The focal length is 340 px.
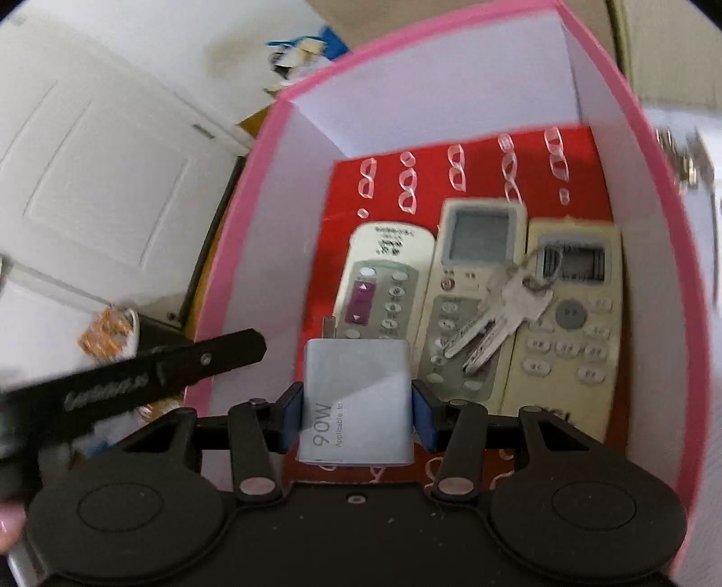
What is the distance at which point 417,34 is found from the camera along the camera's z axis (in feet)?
0.474

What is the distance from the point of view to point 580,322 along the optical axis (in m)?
0.134

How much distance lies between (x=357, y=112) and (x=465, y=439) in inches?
8.95

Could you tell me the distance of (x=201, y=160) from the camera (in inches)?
44.04

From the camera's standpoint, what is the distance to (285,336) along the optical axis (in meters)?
0.212

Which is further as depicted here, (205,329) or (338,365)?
(205,329)

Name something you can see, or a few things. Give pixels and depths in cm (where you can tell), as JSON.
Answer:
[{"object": "remotes", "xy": [479, 289], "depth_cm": 16.6}, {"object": "box", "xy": [668, 253]}]

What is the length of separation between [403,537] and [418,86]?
0.232 m

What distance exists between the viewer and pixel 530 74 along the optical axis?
0.477ft

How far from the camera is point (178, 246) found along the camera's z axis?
1.083 m

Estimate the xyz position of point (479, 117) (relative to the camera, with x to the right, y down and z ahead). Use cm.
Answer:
(8.5, -13.4, 19.1)

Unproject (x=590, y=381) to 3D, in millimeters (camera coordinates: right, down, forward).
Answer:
(106, 31, 123)

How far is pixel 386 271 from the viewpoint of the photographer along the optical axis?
7.63 inches

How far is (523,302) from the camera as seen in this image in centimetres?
15.1

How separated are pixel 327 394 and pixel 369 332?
6.9cm

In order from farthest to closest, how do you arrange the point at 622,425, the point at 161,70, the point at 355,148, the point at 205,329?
the point at 161,70
the point at 355,148
the point at 205,329
the point at 622,425

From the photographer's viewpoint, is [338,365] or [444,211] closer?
[338,365]

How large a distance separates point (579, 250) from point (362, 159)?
0.561ft
